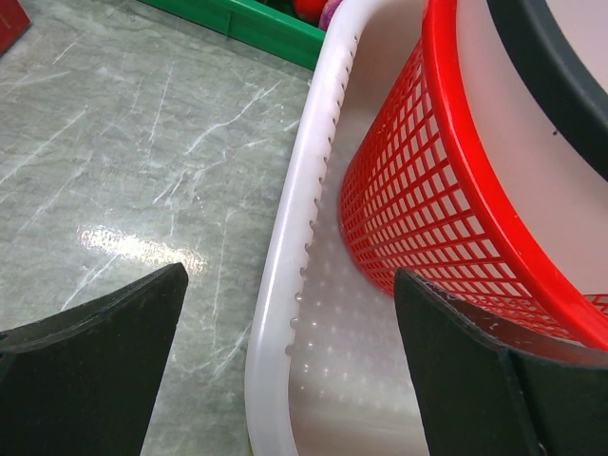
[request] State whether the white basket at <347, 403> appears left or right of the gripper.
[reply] Right
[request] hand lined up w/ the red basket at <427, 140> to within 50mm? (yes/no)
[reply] No
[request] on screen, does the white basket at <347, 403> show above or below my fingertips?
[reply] Below
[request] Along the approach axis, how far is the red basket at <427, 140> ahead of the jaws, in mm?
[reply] 49mm
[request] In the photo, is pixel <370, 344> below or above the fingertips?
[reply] Below
